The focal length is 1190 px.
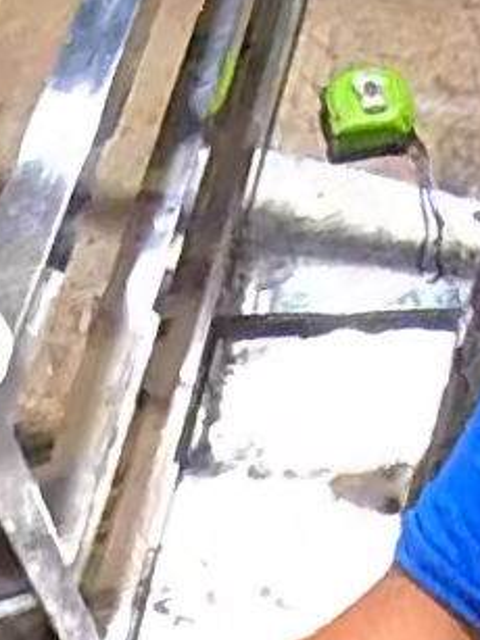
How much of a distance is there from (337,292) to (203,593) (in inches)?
8.90

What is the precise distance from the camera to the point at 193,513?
2.493ft

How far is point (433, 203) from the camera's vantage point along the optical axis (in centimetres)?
87.1

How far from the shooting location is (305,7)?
3.128 feet

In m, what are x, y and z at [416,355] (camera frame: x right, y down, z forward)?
(0.117, 0.023, 0.813)

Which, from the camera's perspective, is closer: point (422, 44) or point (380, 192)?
point (380, 192)

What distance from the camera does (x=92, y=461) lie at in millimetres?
552

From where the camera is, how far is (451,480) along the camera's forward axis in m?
0.527

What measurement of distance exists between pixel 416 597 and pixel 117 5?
0.909 ft

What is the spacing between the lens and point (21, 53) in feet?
3.254

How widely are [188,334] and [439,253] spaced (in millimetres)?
187

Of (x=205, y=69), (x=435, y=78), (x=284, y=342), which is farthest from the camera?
(x=435, y=78)

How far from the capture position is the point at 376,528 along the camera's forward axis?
75.1cm

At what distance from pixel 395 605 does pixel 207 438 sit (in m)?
0.274

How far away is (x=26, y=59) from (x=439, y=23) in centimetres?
34.5

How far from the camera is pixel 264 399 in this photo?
0.799m

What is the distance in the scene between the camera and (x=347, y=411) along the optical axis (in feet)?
2.612

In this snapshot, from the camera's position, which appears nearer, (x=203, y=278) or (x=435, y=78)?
(x=203, y=278)

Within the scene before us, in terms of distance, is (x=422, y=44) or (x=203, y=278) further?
(x=422, y=44)

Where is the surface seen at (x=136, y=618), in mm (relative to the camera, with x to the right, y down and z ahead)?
(-61, 173, 713)

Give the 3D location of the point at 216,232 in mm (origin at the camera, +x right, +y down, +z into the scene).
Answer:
(-17, -62, 845)

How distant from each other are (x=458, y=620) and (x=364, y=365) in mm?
313

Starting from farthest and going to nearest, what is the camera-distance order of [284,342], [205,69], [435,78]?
1. [435,78]
2. [284,342]
3. [205,69]
